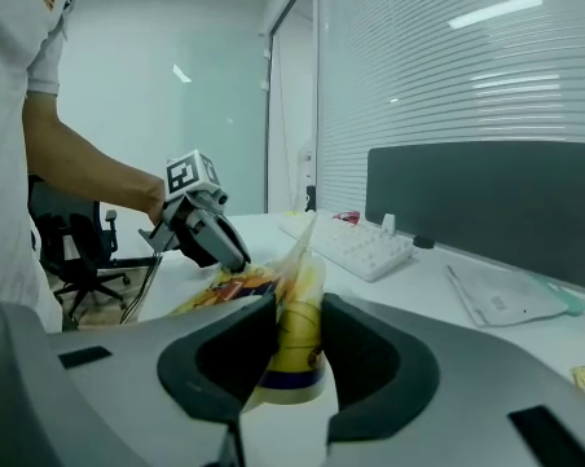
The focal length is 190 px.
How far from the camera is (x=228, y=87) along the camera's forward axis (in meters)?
1.430

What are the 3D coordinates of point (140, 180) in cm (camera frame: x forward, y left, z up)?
(25.2, 23.8, 7.4)

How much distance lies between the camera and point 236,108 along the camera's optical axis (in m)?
1.516

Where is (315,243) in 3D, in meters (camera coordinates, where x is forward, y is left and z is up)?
(0.424, -0.049, -0.023)

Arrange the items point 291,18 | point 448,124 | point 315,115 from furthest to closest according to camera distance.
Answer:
1. point 291,18
2. point 315,115
3. point 448,124

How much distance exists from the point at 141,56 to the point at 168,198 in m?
2.145

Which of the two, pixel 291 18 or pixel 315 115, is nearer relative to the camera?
pixel 315 115

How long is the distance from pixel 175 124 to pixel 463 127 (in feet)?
6.430

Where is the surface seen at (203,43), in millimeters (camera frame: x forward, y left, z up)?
(1214, 873, 1747)

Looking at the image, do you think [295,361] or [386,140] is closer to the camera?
[295,361]

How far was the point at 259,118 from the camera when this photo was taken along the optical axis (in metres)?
1.605

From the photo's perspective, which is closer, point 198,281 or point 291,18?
point 198,281

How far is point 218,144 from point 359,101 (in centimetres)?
139.1

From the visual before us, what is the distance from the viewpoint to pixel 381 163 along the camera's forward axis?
21.00 inches

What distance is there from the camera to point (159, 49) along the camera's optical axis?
3.645 ft

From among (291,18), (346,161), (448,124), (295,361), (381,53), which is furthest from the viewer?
(291,18)

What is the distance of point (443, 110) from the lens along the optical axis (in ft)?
1.131

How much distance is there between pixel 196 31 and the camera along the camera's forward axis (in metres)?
1.147

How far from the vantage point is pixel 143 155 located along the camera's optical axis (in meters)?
1.413

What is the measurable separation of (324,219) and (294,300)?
453mm

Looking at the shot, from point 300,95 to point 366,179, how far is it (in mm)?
1630

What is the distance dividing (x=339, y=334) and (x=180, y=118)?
6.474ft

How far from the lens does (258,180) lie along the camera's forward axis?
5.865 ft
